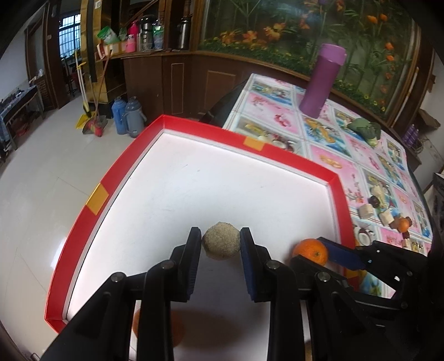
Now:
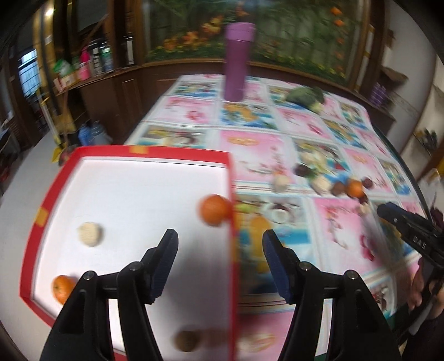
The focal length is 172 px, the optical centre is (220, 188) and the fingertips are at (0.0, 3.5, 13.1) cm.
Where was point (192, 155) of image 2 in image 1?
[305, 166]
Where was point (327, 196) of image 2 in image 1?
[387, 227]
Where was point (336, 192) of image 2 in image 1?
[393, 225]
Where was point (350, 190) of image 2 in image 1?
[401, 226]
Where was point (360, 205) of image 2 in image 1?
[404, 239]
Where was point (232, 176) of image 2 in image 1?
[343, 198]
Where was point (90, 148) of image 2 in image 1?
[176, 121]
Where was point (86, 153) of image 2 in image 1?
[171, 126]
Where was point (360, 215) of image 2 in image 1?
[403, 247]
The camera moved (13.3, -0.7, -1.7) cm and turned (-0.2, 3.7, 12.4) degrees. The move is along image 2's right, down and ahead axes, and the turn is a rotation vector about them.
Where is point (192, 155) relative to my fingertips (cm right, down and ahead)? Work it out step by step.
Same point in image 1: (305, 166)
Lens distortion: too large to triangulate
Depth ≈ 23.6 cm
Right of the camera ≈ -4.0 cm
Down from the camera ≈ -4.6 cm
From the fingertips = (right, down, depth) - fingertips = (-4.0, -4.6, 23.6) - (0.0, 3.5, 13.1) = (-4.0, -8.1, 10.5) cm
Would closing now pinch that exact spot? no
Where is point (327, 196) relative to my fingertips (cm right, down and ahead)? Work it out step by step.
Same point in image 1: (387, 227)
Lens distortion: too large to triangulate
Depth ≈ 22.9 cm
Right of the camera ≈ 16.5 cm
Down from the camera ≈ 1.3 cm
From the fingertips = (right, down, depth) - fingertips = (16.5, 1.3, 22.9) - (0.0, 3.5, 13.1) = (16.5, -2.2, 9.8) cm
Would closing now pinch that exact spot? no
